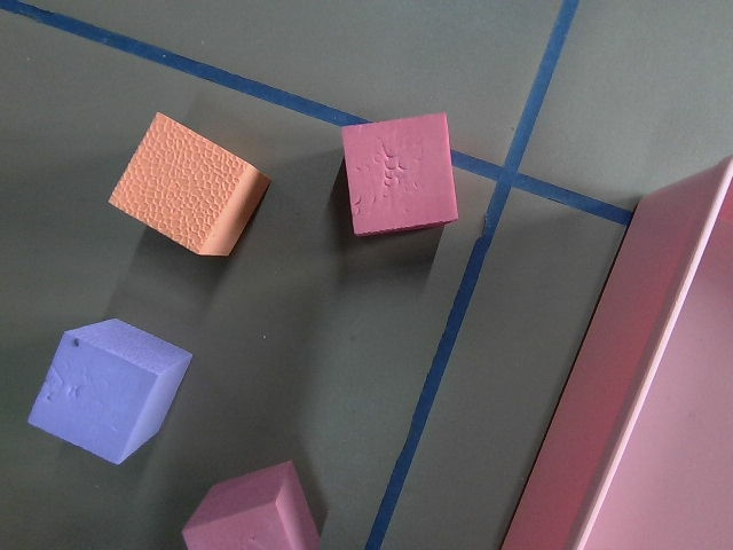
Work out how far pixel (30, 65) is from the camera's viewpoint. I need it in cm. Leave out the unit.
35.3

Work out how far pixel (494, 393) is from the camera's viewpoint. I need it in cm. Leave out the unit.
35.4

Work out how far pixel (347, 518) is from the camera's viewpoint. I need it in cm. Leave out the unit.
35.9

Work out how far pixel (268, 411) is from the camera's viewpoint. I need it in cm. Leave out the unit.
35.7

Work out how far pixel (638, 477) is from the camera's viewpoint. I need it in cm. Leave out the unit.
35.0

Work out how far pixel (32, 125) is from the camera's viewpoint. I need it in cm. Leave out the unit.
35.4

